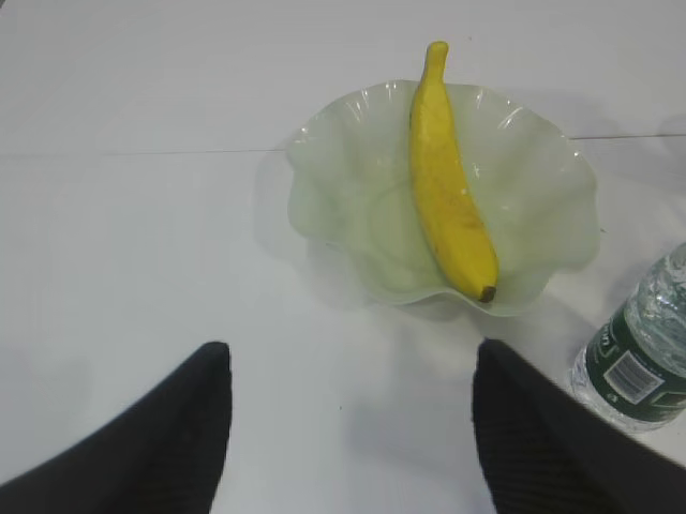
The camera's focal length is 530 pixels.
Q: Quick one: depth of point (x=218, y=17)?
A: 58.0 centimeters
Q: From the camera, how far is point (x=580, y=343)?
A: 34.7 centimeters
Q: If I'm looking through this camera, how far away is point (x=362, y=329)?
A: 34.7 centimeters
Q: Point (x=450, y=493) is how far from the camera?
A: 28.7 centimeters
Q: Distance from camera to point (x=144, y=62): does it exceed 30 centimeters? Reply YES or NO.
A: YES
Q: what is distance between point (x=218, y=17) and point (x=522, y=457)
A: 58.8 centimeters
